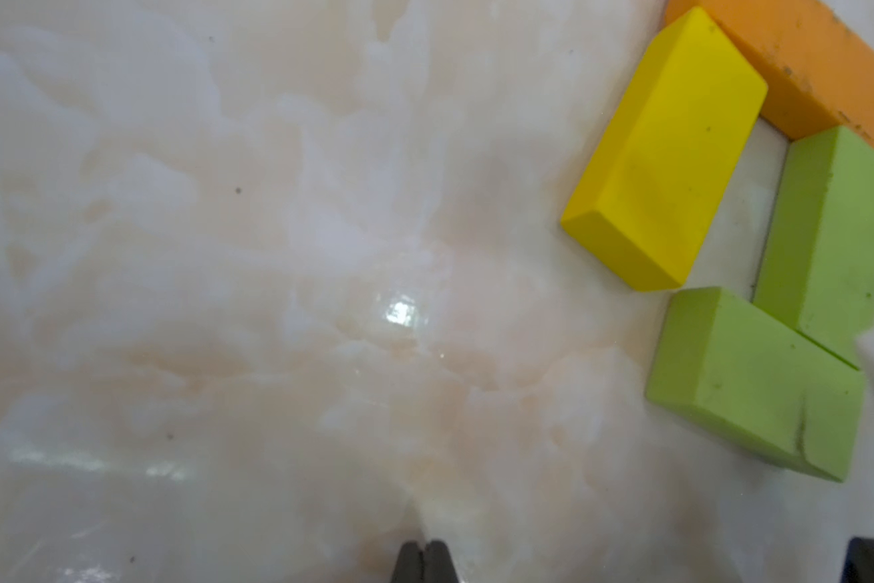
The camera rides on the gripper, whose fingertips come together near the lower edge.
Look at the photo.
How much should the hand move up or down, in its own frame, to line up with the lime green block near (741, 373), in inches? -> up 1.0 in
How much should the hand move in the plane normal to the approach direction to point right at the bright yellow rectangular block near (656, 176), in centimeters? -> right 5.3 cm / up 6.8 cm
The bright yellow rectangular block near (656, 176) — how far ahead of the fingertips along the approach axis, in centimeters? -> 4.4 cm
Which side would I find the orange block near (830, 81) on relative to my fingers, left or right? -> right
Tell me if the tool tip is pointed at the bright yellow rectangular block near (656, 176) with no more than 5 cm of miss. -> no
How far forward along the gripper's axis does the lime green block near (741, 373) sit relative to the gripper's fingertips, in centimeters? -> 3.1 cm
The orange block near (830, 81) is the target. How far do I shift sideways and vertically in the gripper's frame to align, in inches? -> right 4.5 in / up 3.4 in
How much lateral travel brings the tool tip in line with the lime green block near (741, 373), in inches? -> right 3.1 in
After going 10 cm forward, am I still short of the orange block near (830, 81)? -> no
